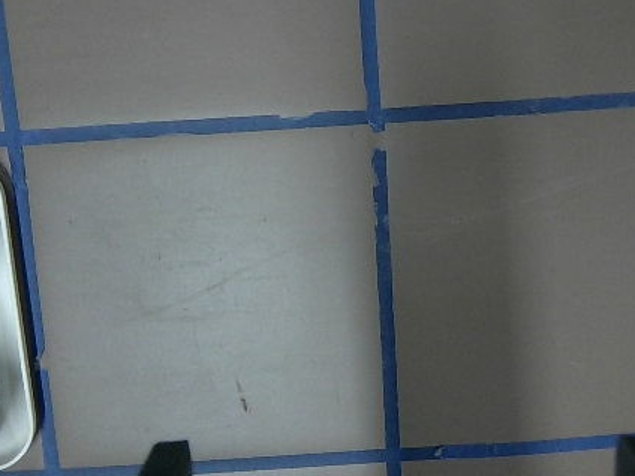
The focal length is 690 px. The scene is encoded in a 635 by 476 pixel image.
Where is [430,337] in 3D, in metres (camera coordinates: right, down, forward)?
(0.078, 0.069, 0.481)

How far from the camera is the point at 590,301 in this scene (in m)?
0.474

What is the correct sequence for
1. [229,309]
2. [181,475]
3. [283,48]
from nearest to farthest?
[181,475]
[283,48]
[229,309]

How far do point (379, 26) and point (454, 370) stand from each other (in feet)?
0.787

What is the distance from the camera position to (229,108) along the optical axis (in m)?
0.455

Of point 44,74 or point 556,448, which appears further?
point 556,448

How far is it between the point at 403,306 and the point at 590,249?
0.437ft

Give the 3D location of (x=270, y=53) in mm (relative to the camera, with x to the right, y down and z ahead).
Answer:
(-31, -120, 447)

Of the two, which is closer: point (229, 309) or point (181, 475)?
point (181, 475)

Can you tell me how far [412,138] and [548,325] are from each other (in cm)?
16.1

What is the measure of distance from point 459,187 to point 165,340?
226 mm

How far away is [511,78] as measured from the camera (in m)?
0.446

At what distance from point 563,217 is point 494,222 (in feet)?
0.153

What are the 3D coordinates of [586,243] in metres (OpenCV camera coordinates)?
(0.183, 0.004, 0.466)

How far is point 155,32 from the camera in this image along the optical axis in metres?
0.447

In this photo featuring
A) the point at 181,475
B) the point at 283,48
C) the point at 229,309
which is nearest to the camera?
the point at 181,475

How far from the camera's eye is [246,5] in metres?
0.442

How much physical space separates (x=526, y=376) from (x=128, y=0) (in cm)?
36.8

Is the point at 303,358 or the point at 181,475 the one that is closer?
the point at 181,475

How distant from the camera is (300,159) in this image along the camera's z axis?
460mm

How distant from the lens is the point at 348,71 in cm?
44.8

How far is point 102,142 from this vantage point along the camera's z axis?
0.461 metres

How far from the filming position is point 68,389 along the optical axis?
1.622 feet
